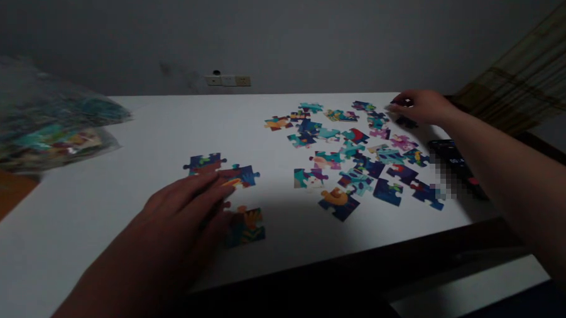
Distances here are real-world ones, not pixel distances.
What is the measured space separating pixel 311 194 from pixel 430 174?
22.1cm

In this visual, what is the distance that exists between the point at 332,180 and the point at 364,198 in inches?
2.33

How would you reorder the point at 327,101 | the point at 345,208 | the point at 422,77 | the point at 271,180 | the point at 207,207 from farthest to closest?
the point at 422,77
the point at 327,101
the point at 271,180
the point at 345,208
the point at 207,207

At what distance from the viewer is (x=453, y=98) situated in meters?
1.549

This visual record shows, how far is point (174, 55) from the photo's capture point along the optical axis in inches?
40.33

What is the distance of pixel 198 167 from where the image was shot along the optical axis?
0.338 meters

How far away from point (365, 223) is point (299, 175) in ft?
0.419

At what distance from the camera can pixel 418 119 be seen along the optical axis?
332mm

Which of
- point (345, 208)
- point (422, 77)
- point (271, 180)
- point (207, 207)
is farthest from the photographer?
point (422, 77)

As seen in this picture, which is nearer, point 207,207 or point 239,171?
point 207,207

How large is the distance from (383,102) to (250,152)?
0.386 meters

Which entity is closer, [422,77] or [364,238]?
[364,238]

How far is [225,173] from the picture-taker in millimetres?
329

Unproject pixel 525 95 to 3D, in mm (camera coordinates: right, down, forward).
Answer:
(1767, -586, 1060)

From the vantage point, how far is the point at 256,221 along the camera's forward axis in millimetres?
284

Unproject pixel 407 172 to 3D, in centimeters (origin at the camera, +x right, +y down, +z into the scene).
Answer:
(22.1, 3.3, 32.5)

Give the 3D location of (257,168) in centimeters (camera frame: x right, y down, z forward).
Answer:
(-4.0, 1.7, 33.9)

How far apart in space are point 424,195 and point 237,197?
28.8 cm

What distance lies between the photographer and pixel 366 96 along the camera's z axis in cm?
48.4

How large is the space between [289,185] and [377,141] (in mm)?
215

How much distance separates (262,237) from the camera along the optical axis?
27.4 cm

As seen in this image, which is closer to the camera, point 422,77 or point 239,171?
point 239,171

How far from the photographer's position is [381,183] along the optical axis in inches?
12.30
